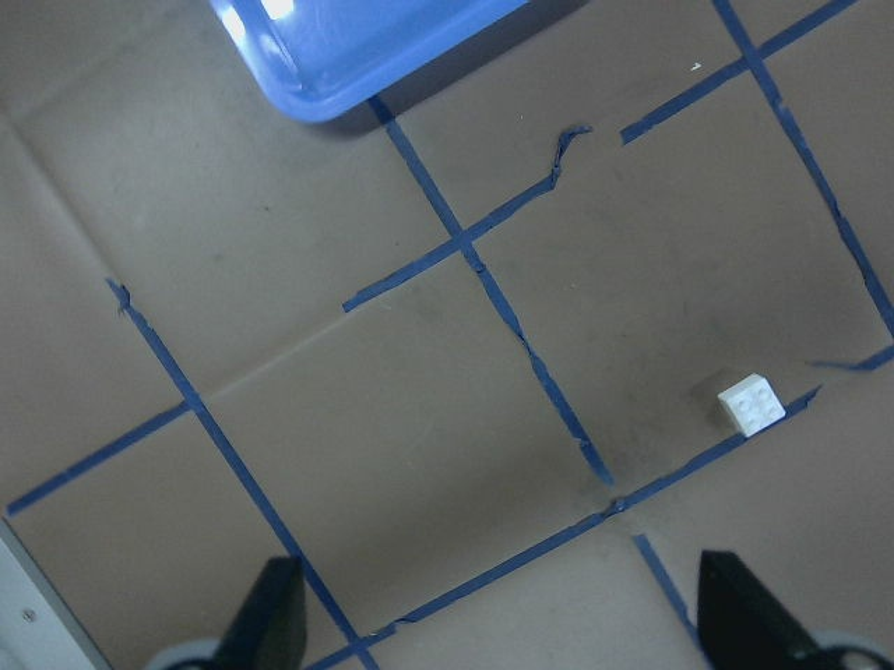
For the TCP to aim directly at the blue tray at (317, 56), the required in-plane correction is 10.7 cm to the left and 22.1 cm up.
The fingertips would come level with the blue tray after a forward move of 32.6 cm.
